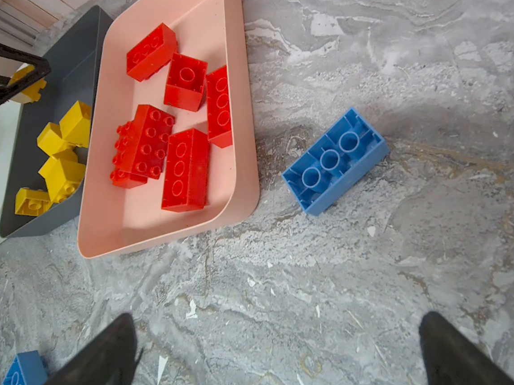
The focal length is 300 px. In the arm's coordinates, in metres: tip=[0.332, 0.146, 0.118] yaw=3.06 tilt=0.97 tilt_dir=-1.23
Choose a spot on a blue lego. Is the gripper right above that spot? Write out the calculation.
Blue lego: pixel (350, 148)
Spot straight below the gripper: (366, 309)
Gap right in the picture ≈ 0.005 m, after correcting for the viewing angle (in raw pixels, the point is left of the landing spot)
Gap up in the picture ≈ 0.090 m
Picture right, in the arm's axes = (cos(yaw), sin(yaw)) = (cos(3.06), sin(3.06)) = (-0.997, 0.082)
Picture up, in the arm's axes = (-sin(yaw), cos(yaw)) = (-0.082, -0.997)
Move = gap right × picture right + gap up × picture up = 0.005 × (-0.997, 0.082) + 0.090 × (-0.082, -0.997) = (-0.012, -0.089) m
New position = tip + move = (0.332, 0.146) + (-0.012, -0.089) = (0.320, 0.057) m
Length of the move = √((-0.012)² + (-0.089)²) = 0.090 m
Lined up (within 0.02 m)? 0.090 ≥ 0.02, so no
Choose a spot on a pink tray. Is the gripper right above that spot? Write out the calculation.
Pink tray: pixel (194, 1)
Spot straight below the gripper: (366, 309)
Gap right in the picture ≈ -0.160 m
Gap up in the picture ≈ 0.306 m
Picture right, in the arm's axes = (cos(yaw), sin(yaw)) = (cos(3.06), sin(3.06)) = (-0.997, 0.082)
Picture up, in the arm's axes = (-sin(yaw), cos(yaw)) = (-0.082, -0.997)
Move = gap right × picture right + gap up × picture up = -0.160 × (-0.997, 0.082) + 0.306 × (-0.082, -0.997) = (0.134, -0.318) m
New position = tip + move = (0.332, 0.146) + (0.134, -0.318) = (0.466, -0.172) m
Length of the move = √(0.134² + (-0.318)²) = 0.345 m
Lined up (within 0.02 m)? 0.345 ≥ 0.02, so no
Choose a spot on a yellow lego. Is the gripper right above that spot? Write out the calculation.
Yellow lego: pixel (74, 122)
Spot straight below the gripper: (366, 309)
Gap right in the picture ≈ -0.317 m
Gap up in the picture ≈ 0.187 m
Picture right, in the arm's axes = (cos(yaw), sin(yaw)) = (cos(3.06), sin(3.06)) = (-0.997, 0.082)
Picture up, in the arm's axes = (-sin(yaw), cos(yaw)) = (-0.082, -0.997)
Move = gap right × picture right + gap up × picture up = -0.317 × (-0.997, 0.082) + 0.187 × (-0.082, -0.997) = (0.301, -0.212) m
New position = tip + move = (0.332, 0.146) + (0.301, -0.212) = (0.633, -0.066) m
Length of the move = √(0.301² + (-0.212)²) = 0.368 m
Lined up (within 0.02 m)? 0.368 ≥ 0.02, so no
